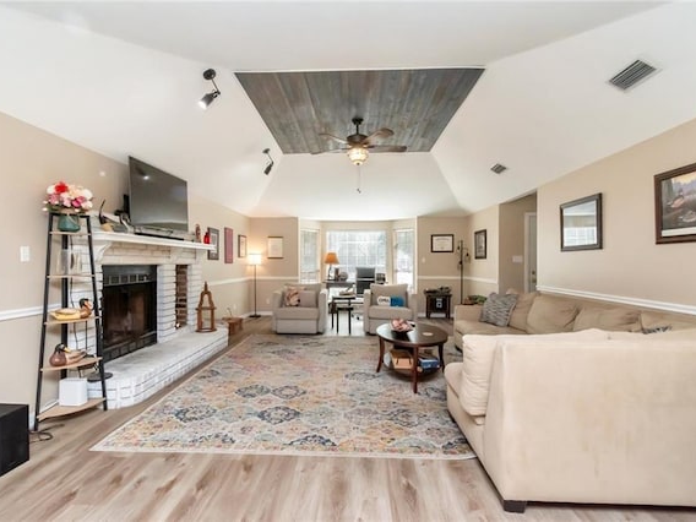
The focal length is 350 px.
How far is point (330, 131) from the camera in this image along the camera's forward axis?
202 inches

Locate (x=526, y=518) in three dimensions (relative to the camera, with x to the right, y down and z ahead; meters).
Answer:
(0.90, 1.31, 1.83)

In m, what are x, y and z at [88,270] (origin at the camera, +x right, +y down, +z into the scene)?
(-2.32, 0.08, 3.12)

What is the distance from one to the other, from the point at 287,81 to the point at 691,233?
12.2 feet

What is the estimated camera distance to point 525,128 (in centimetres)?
401

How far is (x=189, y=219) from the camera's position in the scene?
536cm

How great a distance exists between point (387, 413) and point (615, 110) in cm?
324

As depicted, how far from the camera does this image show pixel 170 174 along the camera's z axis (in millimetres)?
4478

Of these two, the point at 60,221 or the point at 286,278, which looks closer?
the point at 60,221

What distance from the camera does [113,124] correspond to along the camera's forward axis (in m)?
3.24

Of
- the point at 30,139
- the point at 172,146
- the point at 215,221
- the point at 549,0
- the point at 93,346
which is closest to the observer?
the point at 549,0

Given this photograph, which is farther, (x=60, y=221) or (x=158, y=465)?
(x=60, y=221)

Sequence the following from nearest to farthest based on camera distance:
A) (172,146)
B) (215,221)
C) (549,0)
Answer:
(549,0) < (172,146) < (215,221)

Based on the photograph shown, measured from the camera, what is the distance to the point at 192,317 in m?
5.14

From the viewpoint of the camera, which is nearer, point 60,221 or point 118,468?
point 118,468

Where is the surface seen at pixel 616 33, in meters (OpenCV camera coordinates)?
(1.85, -1.57, 2.50)

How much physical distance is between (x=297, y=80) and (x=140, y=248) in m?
2.48

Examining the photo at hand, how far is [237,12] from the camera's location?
2.21m

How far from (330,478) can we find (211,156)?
4256mm

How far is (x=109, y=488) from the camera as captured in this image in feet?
6.52

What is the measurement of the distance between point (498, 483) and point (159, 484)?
1891 mm

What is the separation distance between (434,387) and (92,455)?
2.86 meters

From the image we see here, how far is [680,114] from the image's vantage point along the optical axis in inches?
109
